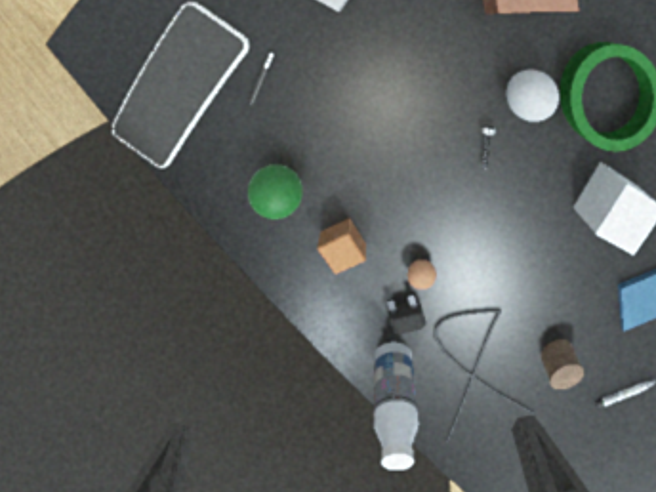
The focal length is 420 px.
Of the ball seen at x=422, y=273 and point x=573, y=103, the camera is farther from the ball seen at x=422, y=273.
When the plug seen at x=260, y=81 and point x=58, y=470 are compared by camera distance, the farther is point x=58, y=470.
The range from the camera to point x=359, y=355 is 482 mm.
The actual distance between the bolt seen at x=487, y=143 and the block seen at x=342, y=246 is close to 157 mm.
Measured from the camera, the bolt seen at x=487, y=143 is 334 mm away.
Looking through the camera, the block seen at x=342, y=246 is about 371 mm away.
